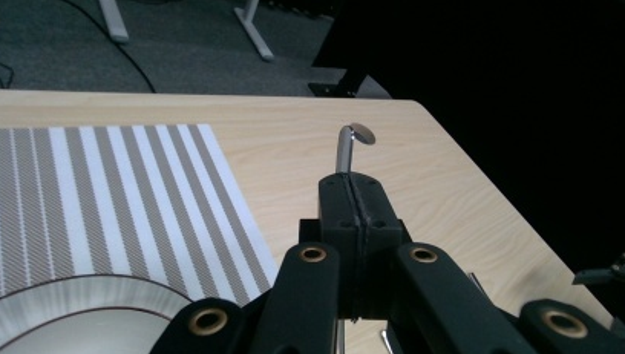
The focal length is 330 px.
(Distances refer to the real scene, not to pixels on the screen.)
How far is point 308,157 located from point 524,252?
0.384 m

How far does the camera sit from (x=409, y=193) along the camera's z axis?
48.6 centimetres

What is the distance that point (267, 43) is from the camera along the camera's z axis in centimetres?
197.9

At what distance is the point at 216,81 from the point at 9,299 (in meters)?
1.466

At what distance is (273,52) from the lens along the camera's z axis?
6.357ft

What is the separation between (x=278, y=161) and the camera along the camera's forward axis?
1.335 feet

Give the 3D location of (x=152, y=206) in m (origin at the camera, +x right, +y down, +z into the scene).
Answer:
(-0.143, 0.026, 0.298)

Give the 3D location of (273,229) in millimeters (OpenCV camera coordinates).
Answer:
(-40, 53, 340)

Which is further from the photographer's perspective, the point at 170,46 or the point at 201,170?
the point at 170,46

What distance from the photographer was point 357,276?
3.29 inches

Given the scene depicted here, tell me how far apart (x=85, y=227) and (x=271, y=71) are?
1.658 m

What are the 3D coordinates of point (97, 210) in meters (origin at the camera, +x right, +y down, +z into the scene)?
(-0.177, 0.028, 0.274)

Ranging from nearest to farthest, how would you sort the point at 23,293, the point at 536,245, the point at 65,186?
the point at 23,293
the point at 65,186
the point at 536,245

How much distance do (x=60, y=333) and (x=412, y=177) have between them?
1.504 feet

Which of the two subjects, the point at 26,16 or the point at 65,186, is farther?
the point at 26,16

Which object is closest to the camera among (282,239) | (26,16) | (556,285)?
(282,239)

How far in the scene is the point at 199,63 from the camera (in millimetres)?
1572

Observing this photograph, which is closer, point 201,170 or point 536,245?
point 201,170

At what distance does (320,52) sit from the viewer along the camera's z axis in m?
1.655

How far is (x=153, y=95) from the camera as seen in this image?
0.386m

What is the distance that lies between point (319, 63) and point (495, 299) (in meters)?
1.486

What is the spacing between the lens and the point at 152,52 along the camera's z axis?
1478 millimetres

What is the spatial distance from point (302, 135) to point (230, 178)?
0.141 m
